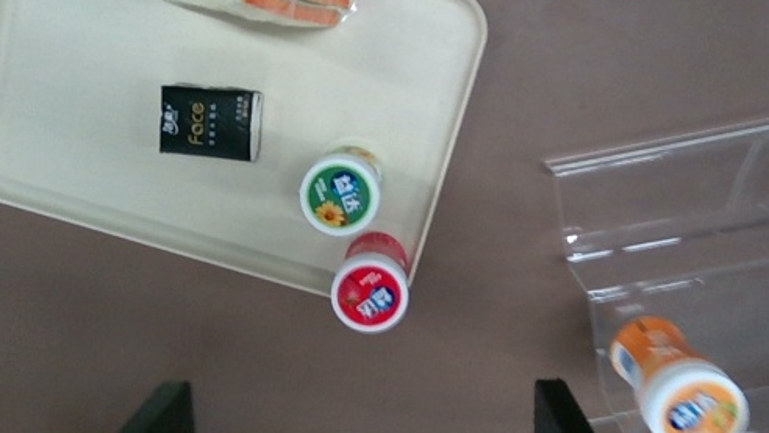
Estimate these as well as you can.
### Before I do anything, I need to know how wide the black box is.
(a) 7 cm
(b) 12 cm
(a)

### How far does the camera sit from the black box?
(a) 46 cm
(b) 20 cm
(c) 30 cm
(a)

